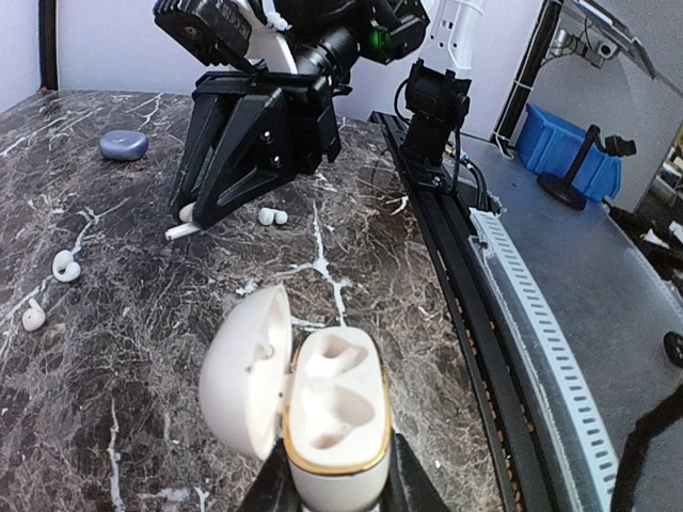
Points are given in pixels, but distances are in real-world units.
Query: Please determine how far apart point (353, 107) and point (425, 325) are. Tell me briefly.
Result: I'd say 54.8 cm.
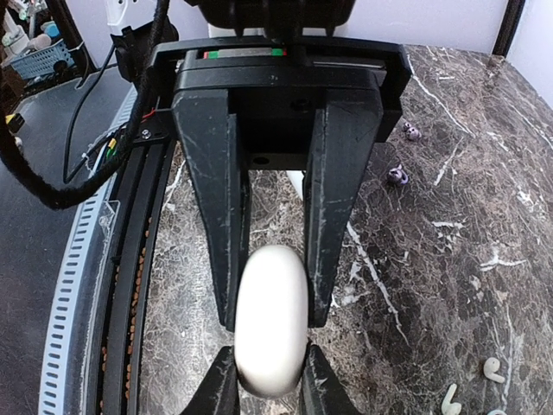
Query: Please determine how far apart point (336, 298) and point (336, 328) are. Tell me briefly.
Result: I'd say 2.7 cm.
